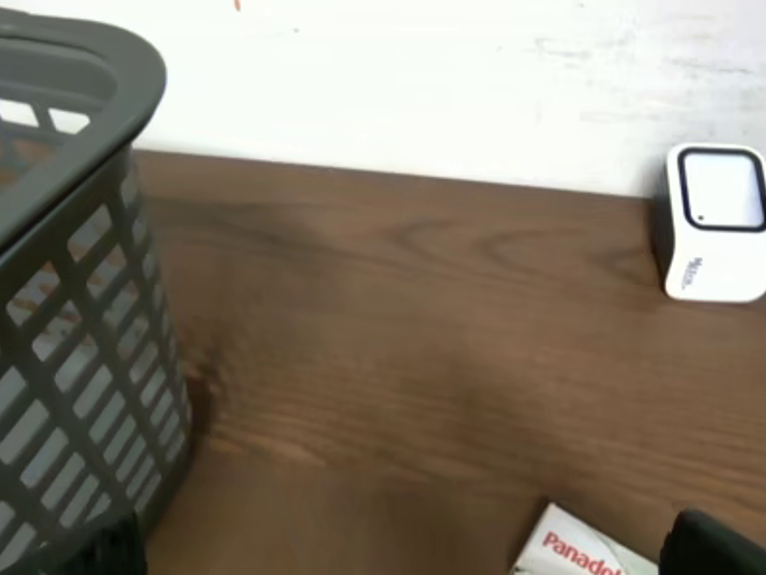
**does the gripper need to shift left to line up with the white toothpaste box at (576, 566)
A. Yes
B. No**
B

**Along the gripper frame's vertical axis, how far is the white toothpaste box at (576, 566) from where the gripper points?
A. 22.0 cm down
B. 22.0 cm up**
A

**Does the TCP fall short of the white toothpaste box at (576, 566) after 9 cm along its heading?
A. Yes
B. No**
A

